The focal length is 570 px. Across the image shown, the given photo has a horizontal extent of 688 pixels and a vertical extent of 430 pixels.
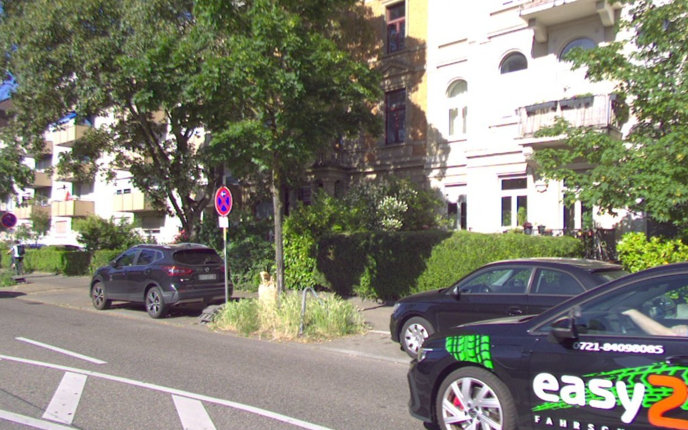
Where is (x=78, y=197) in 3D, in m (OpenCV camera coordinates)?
(-21.16, -1.35, 46.21)

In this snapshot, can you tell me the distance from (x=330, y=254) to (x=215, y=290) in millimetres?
3615

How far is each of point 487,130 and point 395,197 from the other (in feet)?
12.9

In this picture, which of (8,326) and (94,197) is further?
(94,197)

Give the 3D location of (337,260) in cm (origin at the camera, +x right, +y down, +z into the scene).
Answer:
(-17, 119, 1518)

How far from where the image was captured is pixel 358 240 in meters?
14.8

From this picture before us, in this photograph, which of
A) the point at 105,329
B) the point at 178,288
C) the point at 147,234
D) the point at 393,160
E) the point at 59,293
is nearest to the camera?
the point at 105,329

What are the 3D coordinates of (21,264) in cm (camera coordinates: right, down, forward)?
(-1517, 229, 2733)

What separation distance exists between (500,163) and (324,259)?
730 cm

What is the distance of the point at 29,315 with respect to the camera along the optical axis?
44.2 feet

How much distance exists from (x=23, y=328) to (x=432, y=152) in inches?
626

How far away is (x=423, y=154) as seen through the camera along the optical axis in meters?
23.0

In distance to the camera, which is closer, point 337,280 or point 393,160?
point 337,280

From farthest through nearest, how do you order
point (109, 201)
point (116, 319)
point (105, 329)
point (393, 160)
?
point (109, 201), point (393, 160), point (116, 319), point (105, 329)

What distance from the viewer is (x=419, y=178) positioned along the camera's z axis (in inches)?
903

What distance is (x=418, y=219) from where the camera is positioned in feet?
66.5

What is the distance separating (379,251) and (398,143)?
10880mm

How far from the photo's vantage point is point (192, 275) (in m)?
12.4

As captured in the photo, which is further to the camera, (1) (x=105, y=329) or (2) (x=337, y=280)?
(2) (x=337, y=280)

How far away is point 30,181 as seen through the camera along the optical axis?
2434cm

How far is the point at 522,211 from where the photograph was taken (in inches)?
734

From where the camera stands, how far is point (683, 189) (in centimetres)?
1001

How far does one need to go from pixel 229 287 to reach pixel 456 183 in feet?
37.7
